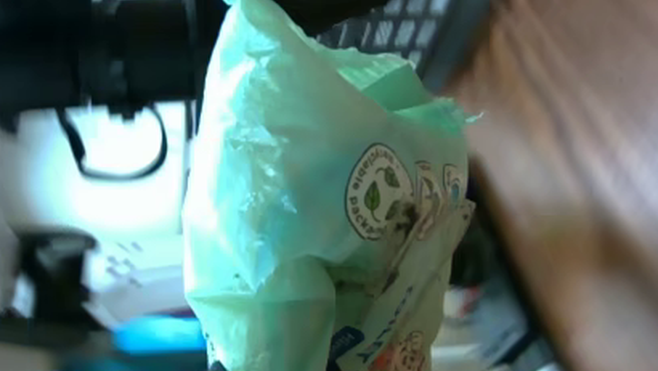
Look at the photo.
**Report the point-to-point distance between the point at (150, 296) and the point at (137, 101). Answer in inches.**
It comes to 8 in.

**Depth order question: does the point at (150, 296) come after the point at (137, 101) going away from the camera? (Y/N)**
Y

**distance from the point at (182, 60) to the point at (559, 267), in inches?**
Best guess: 13 in.

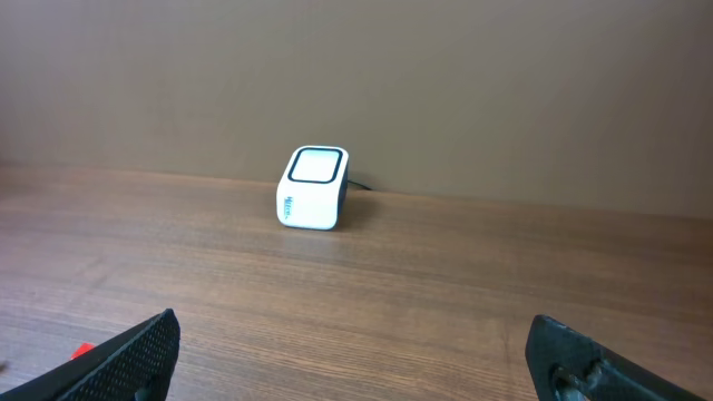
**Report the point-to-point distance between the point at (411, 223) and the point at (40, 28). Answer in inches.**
It comes to 30 in.

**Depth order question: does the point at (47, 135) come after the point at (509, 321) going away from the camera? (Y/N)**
Y

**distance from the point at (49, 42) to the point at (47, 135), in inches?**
Best guess: 8 in.

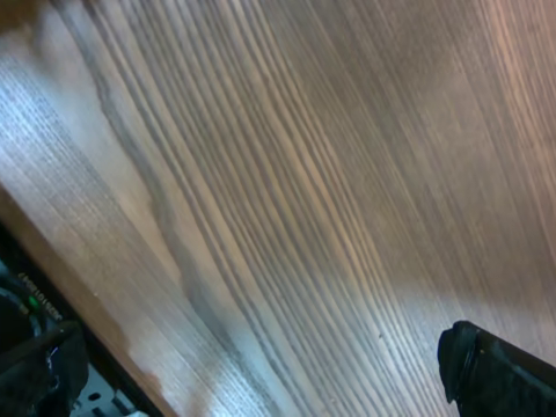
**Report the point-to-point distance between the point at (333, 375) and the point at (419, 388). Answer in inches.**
It comes to 3 in.

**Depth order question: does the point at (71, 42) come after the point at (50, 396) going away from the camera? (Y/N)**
Y

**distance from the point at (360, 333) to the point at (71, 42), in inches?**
Best guess: 12 in.

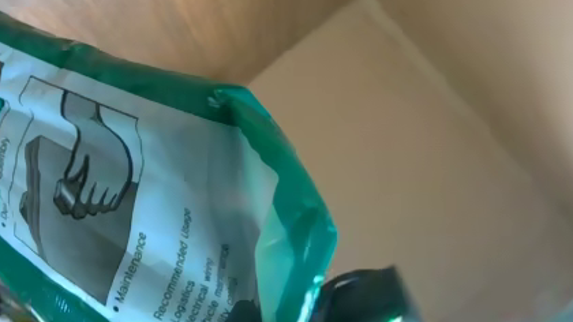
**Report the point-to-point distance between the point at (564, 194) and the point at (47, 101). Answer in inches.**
It comes to 39 in.

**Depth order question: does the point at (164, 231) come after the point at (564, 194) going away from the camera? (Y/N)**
N

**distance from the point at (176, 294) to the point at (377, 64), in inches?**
Best guess: 35 in.

